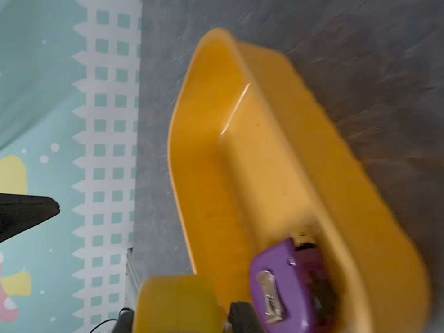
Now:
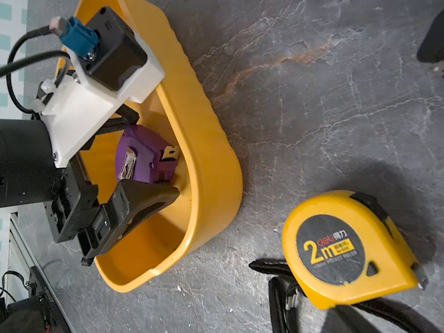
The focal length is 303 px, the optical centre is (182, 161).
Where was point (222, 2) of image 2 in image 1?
[325, 82]
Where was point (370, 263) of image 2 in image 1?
out of view
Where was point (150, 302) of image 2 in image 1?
out of view
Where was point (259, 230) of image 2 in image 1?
out of view
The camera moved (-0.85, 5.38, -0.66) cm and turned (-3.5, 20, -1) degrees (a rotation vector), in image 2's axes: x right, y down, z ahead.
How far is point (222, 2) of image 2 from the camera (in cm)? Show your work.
Same point in image 1: (325, 82)
Lens distortion: small, but non-square pixels can throw off triangulation
Estimated depth ≈ 24.6 cm
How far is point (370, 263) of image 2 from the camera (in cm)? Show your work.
Same point in image 1: out of view, so can't triangulate
Estimated depth ≈ 14.9 cm
